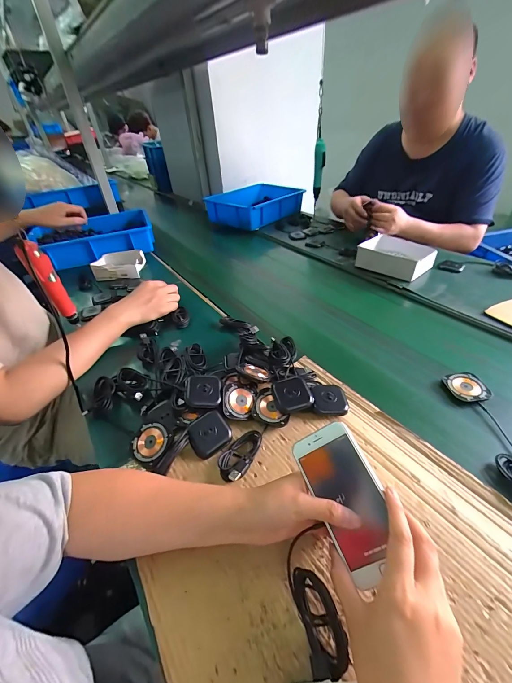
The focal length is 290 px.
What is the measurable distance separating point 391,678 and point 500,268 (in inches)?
36.23

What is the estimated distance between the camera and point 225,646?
0.885ft

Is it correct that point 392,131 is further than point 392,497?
Yes

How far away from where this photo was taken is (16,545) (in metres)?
0.262

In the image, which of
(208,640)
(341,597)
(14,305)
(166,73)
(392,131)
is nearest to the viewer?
(341,597)

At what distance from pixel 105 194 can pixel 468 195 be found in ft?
4.691

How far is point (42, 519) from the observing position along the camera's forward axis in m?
0.280

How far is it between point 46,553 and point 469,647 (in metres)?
0.399

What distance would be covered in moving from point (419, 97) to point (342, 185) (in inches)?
15.16

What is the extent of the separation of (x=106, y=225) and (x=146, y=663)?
1288 mm

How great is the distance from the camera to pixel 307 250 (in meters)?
1.001

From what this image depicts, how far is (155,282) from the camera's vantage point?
70.3 centimetres

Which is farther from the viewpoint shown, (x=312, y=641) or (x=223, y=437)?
(x=223, y=437)

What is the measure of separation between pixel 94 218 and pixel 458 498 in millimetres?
1373

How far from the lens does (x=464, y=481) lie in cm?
37.2

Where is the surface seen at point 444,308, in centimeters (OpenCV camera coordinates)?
(43.5, -7.6, 66.4)

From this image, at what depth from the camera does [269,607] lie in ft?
0.942

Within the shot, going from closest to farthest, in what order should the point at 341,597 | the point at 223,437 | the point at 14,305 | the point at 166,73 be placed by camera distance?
the point at 341,597 < the point at 223,437 < the point at 14,305 < the point at 166,73

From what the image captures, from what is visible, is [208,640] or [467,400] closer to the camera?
[208,640]

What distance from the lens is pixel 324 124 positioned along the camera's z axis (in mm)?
1707

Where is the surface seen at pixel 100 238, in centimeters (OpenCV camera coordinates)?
(-51.8, -34.1, 96.2)

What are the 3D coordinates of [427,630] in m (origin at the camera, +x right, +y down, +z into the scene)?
(0.121, 0.203, 0.203)

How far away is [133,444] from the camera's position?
0.427 metres
